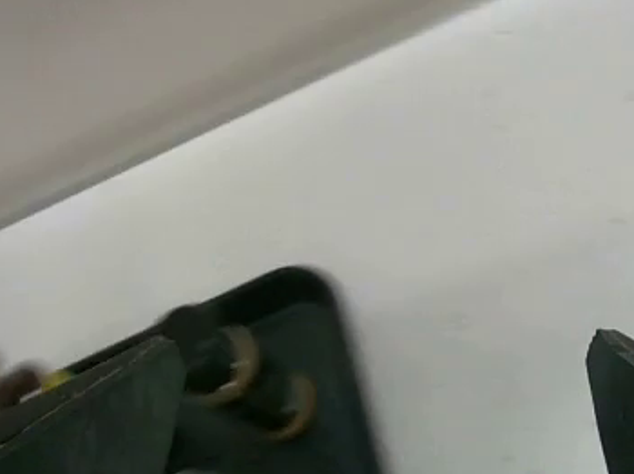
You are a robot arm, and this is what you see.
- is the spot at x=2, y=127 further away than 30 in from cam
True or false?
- false
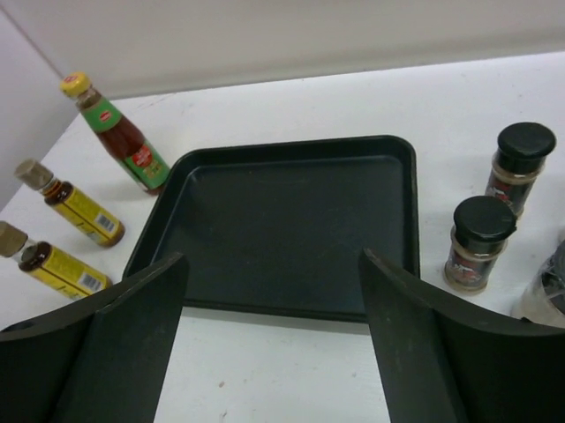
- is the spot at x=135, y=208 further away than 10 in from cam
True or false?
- true
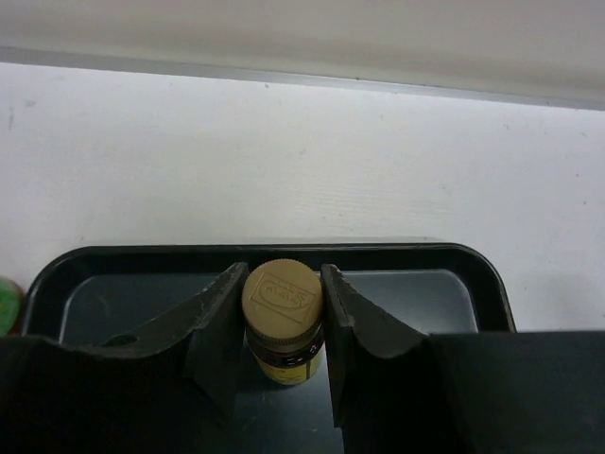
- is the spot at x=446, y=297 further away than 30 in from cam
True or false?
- false
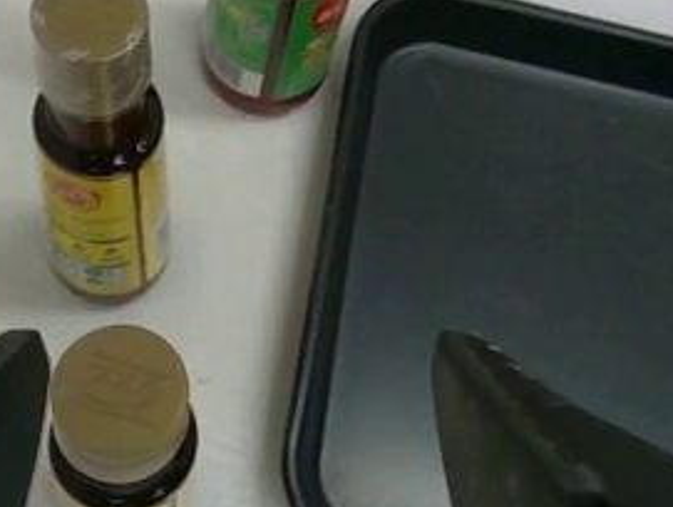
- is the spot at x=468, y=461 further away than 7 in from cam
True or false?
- false
